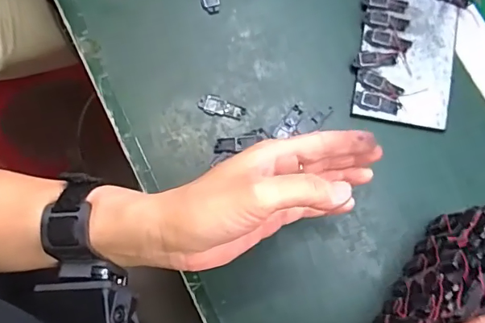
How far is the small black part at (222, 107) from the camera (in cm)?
39.8
